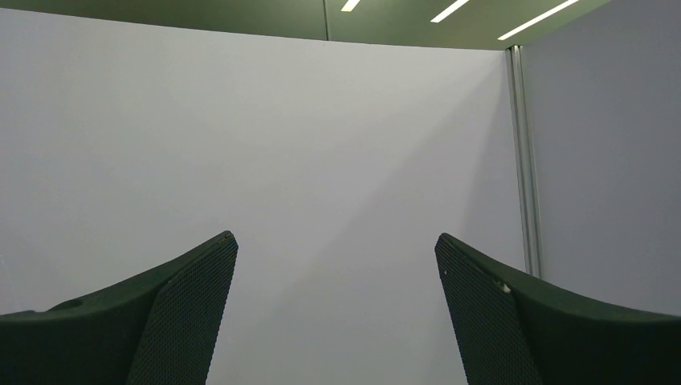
Is the separation between point 161,189 and the camera under 1 metre? True or false?

true

Distance, point 509,18 to point 381,342 (m)? Digits only.

2.509

What's the camera's distance to point 373,183 (m)? Digits only.

0.724

Camera-to-point 381,342 range (m)? Digits only.

0.719

In the actual world, point 662,37 is how far from point 58,293 (m)? Digits only.

1.091

